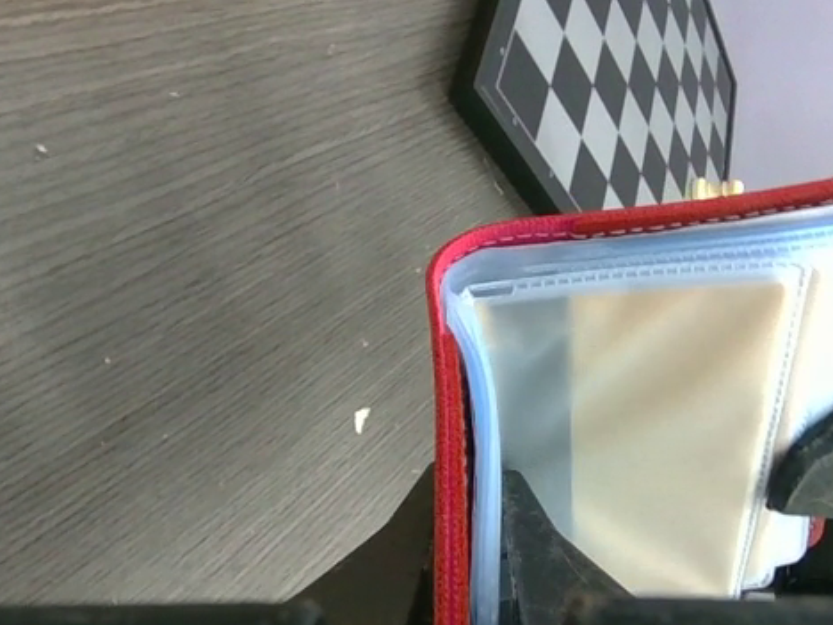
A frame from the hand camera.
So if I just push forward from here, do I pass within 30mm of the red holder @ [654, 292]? no
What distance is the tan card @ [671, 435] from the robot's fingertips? 40mm
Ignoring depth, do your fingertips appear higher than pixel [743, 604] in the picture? yes
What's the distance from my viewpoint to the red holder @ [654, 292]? 116mm
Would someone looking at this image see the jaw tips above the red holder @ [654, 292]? no
